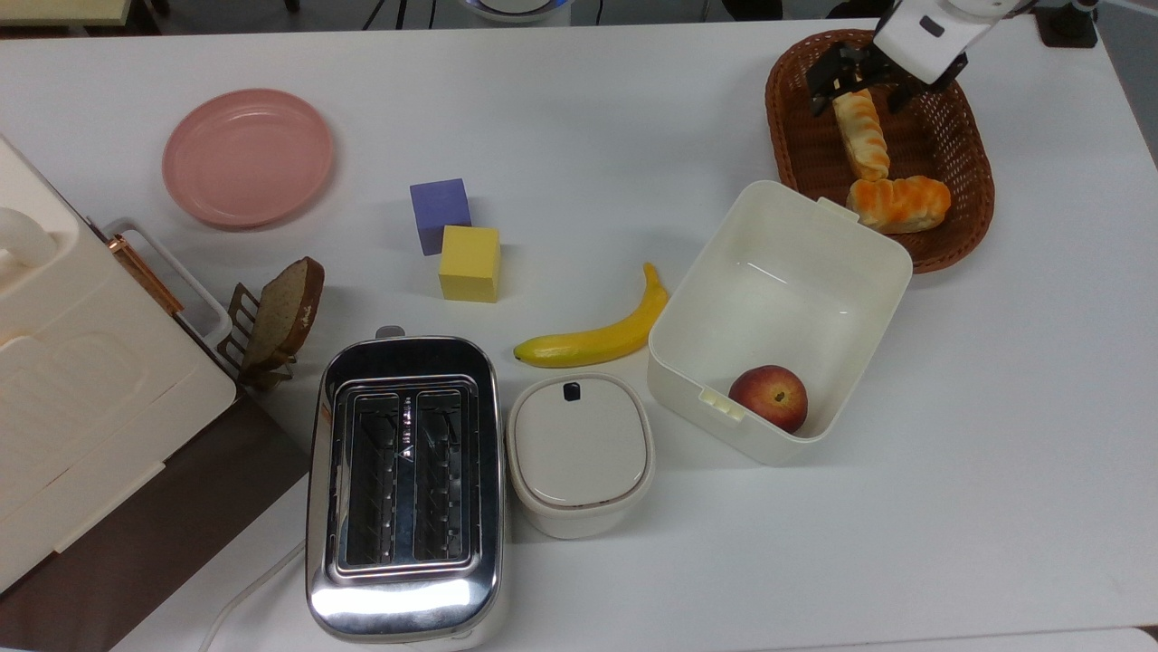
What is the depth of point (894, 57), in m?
0.75
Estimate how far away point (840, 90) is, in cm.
81.4
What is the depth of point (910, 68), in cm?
74.8
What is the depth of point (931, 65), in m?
0.67
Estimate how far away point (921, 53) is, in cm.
66.8
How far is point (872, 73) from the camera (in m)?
0.79
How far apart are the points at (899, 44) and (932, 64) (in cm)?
3.1
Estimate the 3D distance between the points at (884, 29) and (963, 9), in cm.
6.3
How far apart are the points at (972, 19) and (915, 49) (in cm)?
5.2
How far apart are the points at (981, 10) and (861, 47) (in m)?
0.13
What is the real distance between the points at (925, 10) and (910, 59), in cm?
4.0
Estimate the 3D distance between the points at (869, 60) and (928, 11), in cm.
10.6
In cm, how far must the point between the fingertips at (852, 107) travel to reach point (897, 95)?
4.8
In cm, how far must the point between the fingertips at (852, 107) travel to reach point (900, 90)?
5.1
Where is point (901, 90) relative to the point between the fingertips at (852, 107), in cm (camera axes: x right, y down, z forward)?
4.7, -1.4, -1.6
